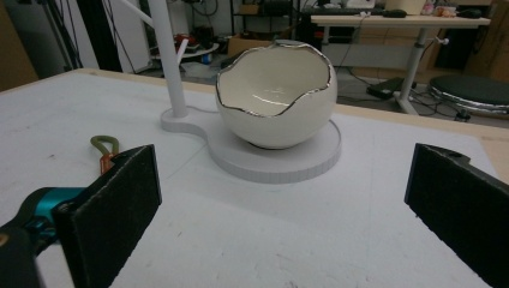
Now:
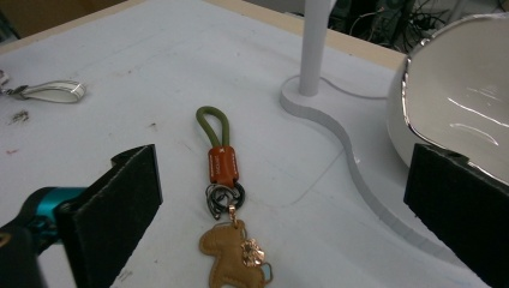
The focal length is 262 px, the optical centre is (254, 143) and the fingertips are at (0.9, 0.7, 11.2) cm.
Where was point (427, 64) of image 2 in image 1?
[234, 79]
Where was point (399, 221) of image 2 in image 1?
[243, 169]
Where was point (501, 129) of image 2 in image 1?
[287, 108]
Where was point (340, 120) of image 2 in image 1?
[200, 125]
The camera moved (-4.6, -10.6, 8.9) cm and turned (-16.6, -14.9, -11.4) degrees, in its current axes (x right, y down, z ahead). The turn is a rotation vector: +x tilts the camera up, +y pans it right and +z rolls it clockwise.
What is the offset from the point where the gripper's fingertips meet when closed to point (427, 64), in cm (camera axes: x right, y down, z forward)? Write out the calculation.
Same point in image 1: (234, 79)
Lens distortion: small
With the camera's turn undone = (234, 79) rotated by (16.6, 14.9, 11.4) degrees = (328, -9)
Shift in x = 328 − 427 = -99 px
Pixels from centre = 328 − 254 = 74 px
Depth = (focal length × move right − pixels from centre × move ahead) ÷ shift = (262 × (-4.6) − 74 × 8.9) ÷ (-99) = (-1205.2 − 658.6) ÷ (-99) = -1863.8 ÷ (-99) = 18.8 cm
Right of the camera ≈ 12.6 cm
Down from the camera ≈ -5.8 cm
Offset = (right, down, depth) − fingertips = (12.6, -5.8, 18.8) − (0.9, 0.7, 11.2) = (11.7, -6.5, 7.6) cm
Is that point where the fingertips would close? no
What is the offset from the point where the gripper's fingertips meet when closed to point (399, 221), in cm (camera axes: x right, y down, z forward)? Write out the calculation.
Same point in image 1: (243, 169)
Lens distortion: small
With the camera's turn undone = (243, 169) rotated by (16.6, 14.9, 11.4) degrees = (315, 96)
Shift in y = 96 − 221 = -125 px
Pixels from centre = 96 − 143 = -47 px
Depth = (focal length × move down − pixels from centre × move ahead) ÷ shift = (262 × (-10.6) − (-47) × 8.9) ÷ (-125) = (-2777.2 − (-418.3)) ÷ (-125) = -2358.9 ÷ (-125) = 18.9 cm
Right of the camera = (x − centre x) × depth ÷ focal length = (399 − 254) × 18.9 ÷ 262 = 10.5 cm
Down from the camera = (y − centre y) × depth ÷ focal length = (221 − 143) × 18.9 ÷ 262 = 5.6 cm
Offset = (right, down, depth) − fingertips = (10.5, 5.6, 18.9) − (0.9, 0.7, 11.2) = (9.6, 4.9, 7.7) cm
Is that point where the fingertips would close? no
